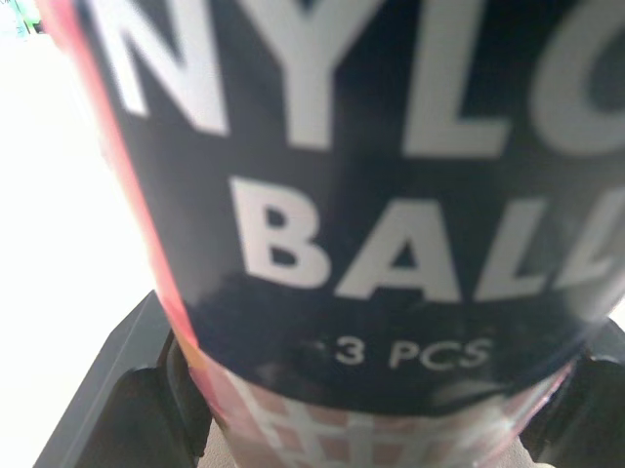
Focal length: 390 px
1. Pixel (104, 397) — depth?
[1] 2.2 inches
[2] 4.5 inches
[1]
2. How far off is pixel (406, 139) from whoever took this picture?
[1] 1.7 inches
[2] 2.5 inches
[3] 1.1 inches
[1]
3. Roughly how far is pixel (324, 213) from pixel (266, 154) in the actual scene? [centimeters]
1.0 centimeters
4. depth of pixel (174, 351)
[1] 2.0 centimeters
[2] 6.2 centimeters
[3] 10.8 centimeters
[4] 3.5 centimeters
[2]
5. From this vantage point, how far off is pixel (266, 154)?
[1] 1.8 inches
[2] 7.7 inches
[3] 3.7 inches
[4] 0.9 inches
[1]
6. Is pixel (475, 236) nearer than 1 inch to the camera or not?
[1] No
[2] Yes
[1]
